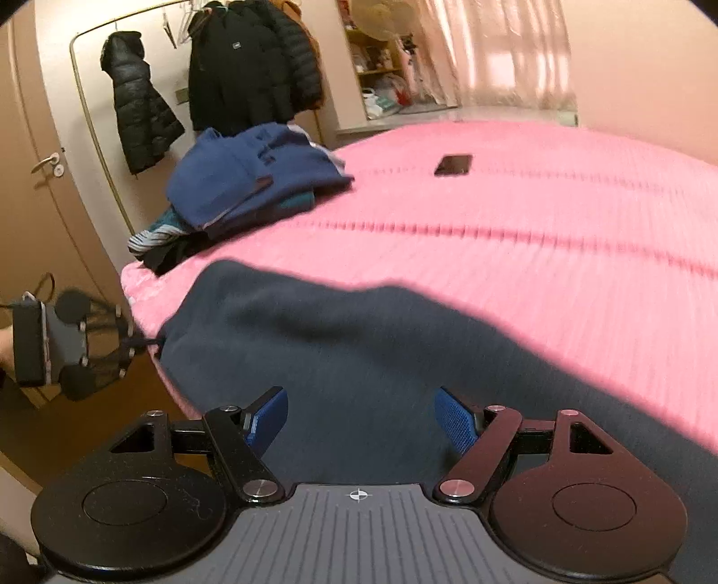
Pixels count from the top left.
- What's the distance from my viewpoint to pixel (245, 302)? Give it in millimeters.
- 316 mm, roughly.
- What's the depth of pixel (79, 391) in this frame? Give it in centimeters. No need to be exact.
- Looks like 28 cm.
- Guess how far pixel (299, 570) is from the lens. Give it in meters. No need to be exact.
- Close to 0.04 m.
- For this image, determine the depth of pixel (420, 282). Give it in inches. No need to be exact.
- It's 14 in away.
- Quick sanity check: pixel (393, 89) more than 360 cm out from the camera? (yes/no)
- No.
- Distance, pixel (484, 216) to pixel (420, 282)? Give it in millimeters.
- Roughly 179 mm.
